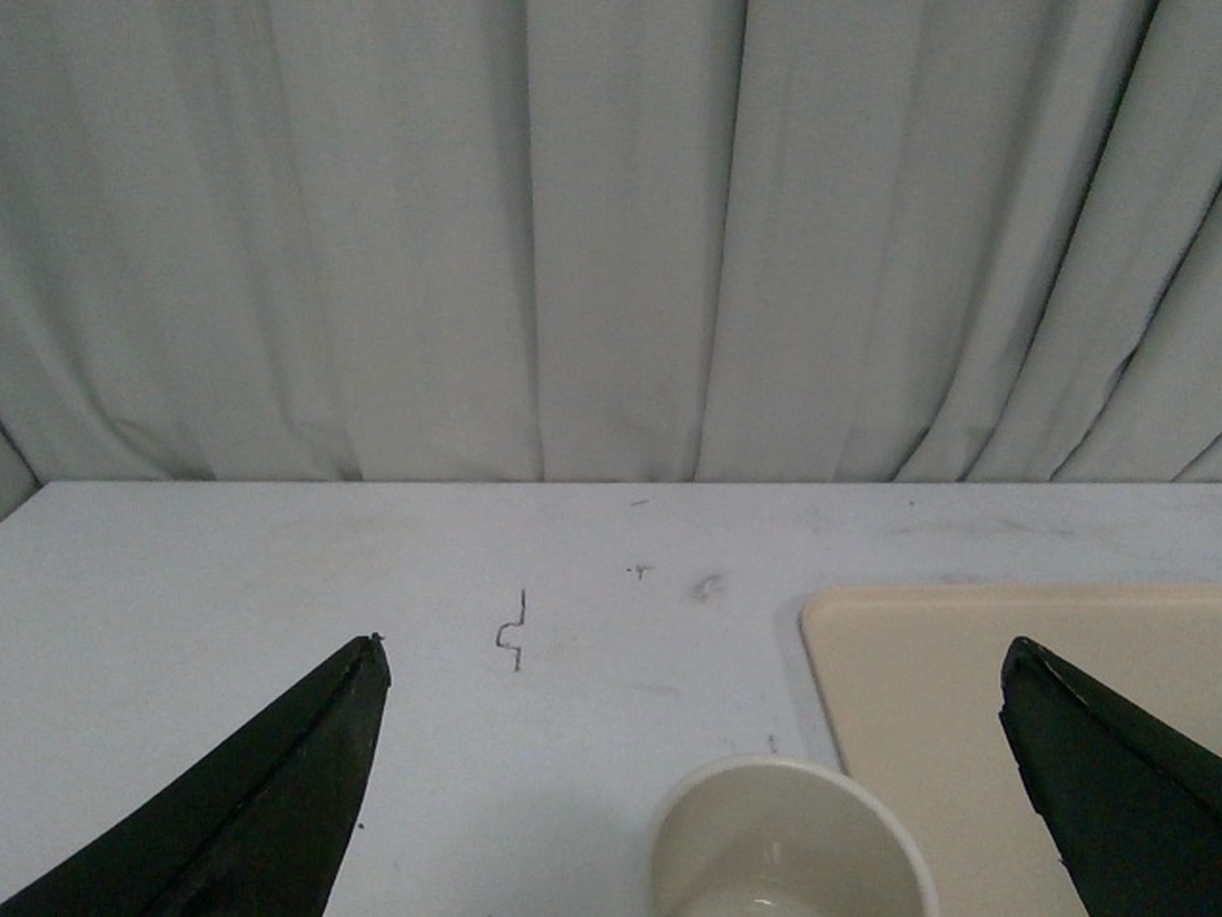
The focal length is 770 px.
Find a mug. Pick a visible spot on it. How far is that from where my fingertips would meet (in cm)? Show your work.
Where the fingertips would meet: at (677, 630), depth: about 10.2 cm
Mug: at (787, 841), depth: about 30.4 cm
Ahead = object depth - fingertip depth = 30.4 - 10.2 = 20.2 cm
Right of the fingertips: about 6.2 cm
Down from the fingertips: about 12.8 cm
Distance = sqrt(ahead^2 + right^2 + down^2) = sqrt(20.2^2 + 6.2^2 + 12.8^2) = 24.7 cm
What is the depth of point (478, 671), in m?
0.440
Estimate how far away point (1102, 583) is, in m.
0.491
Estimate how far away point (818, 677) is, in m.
0.429
